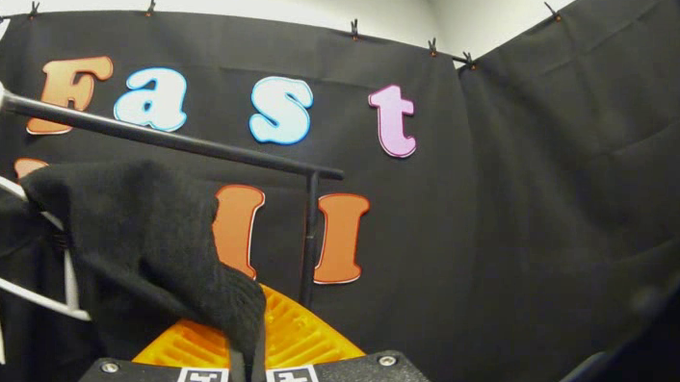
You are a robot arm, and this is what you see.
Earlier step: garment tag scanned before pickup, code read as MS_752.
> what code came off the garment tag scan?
MS_752
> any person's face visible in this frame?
No, there's no face in view.
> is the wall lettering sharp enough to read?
Yes, mostly clear
> Identify whichever of the rail seen at column 82, row 118 and the surface at column 248, row 58 lies farther from the camera. Reply in plain English.
Of the two, the rail seen at column 82, row 118 and the surface at column 248, row 58, the farther is the surface at column 248, row 58.
> Please determine how far apart the rail seen at column 82, row 118 and the surface at column 235, row 193 are. Roughly is fine. Reply in plain English.
The rail seen at column 82, row 118 and the surface at column 235, row 193 are 632mm apart.
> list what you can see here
Black cloth, a black bar with an upright post, white hanger-like pieces, colourful letters, a clipped-up black curtain and orange gripper fingers.
